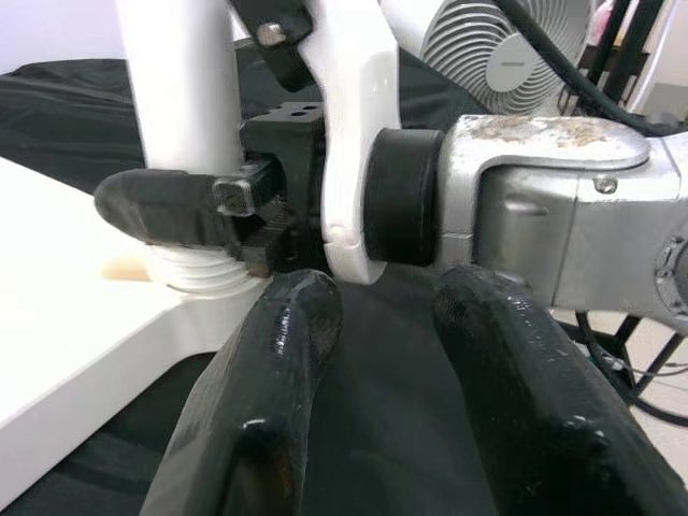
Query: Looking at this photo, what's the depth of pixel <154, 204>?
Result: 0.14 m
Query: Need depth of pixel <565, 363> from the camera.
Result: 0.06 m
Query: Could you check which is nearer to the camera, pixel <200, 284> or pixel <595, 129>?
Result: Pixel <595, 129>
